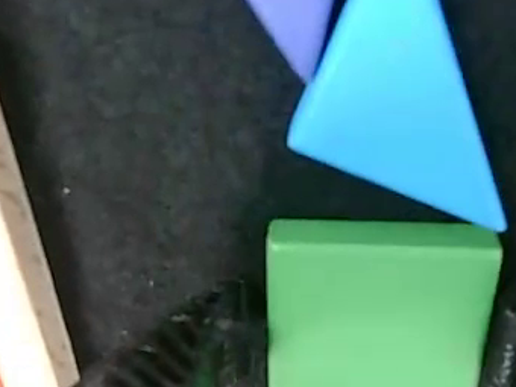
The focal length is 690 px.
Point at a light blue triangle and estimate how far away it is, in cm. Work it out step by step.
Location: (396, 100)
Opposite edges: (297, 106), (457, 58)
Apparent size = √((457 - 297)² + (106 - 58)²) = 167 px
Actual size ≈ 2.2 cm
Depth = focal length · actual size / apparent size = 690 · 2.2 / 167 = 9.1 cm
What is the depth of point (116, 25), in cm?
9.7
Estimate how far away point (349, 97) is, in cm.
9.2
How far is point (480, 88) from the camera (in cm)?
9.9
